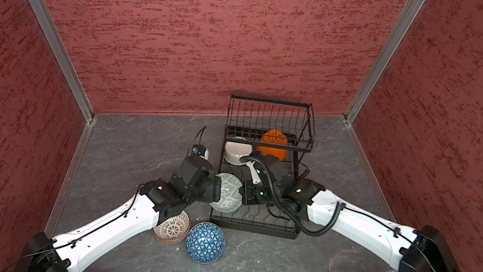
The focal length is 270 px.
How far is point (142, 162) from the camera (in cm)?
107.3
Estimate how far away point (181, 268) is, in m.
0.824
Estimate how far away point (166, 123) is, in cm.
121.6
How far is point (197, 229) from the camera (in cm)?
83.6
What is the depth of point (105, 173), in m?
1.034
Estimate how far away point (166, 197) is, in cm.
55.5
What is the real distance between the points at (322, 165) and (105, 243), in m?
0.885
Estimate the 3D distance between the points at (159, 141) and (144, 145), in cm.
6.4
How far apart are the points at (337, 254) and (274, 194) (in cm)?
41.1
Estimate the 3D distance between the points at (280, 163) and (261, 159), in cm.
6.3
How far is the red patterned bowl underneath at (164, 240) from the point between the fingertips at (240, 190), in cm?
27.1
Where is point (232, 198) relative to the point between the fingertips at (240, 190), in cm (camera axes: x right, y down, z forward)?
-2.4, 2.8, 1.8
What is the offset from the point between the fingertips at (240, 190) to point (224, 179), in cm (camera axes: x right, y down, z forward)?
-4.8, -3.0, 2.0
